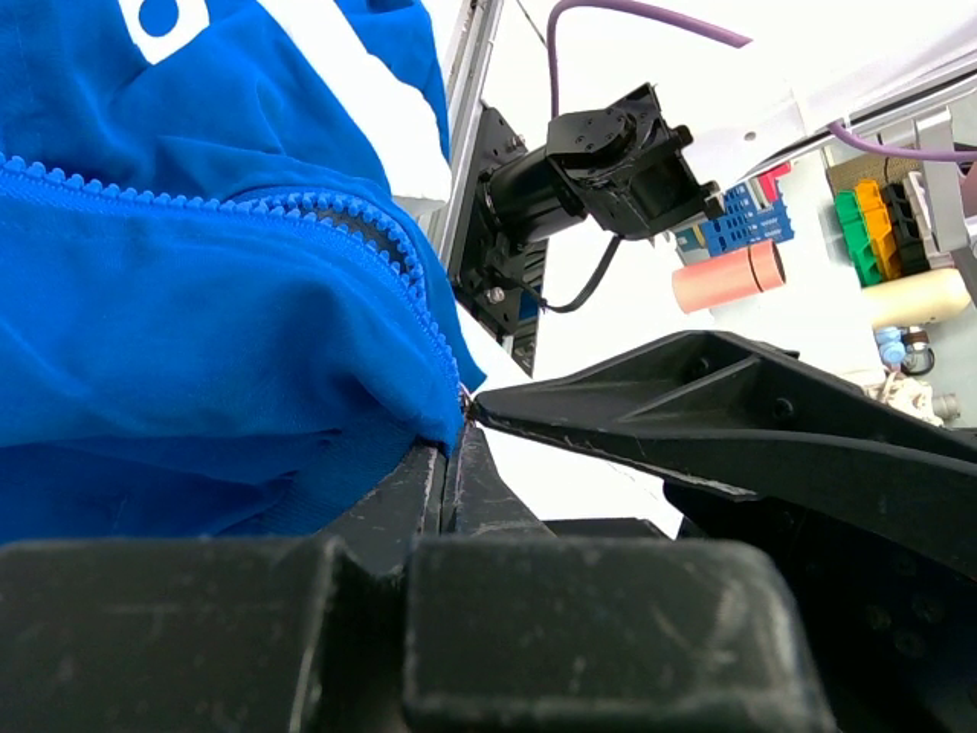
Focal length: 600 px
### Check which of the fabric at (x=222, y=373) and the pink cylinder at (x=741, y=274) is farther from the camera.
The more distant is the pink cylinder.

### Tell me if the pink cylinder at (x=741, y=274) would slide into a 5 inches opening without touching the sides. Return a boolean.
True

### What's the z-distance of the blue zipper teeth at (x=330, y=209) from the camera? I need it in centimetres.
Roughly 13.3 centimetres from the viewpoint.

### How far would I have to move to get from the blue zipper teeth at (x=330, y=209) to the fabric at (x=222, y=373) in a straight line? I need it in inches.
Approximately 1.7 inches.

